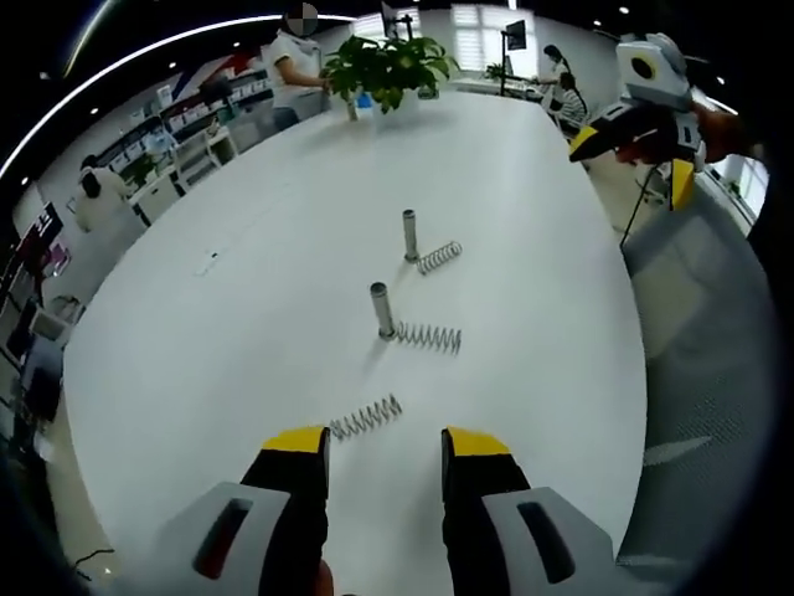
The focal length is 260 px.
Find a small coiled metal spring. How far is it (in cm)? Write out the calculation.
Location: (426, 335)
Opposite edges: (398, 333), (460, 342)
Span in the image = sqrt((460 - 398)^2 + (342 - 333)^2) = 63 px
Real span: about 5.3 cm
Distance from the camera = focal length * real span / span in the image = 260 * 5.3 / 63 = 21.9 cm
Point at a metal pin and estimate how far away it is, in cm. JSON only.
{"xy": [387, 332], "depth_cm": 21.6}
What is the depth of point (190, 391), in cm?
20.8
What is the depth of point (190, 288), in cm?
31.2
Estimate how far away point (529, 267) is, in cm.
25.1
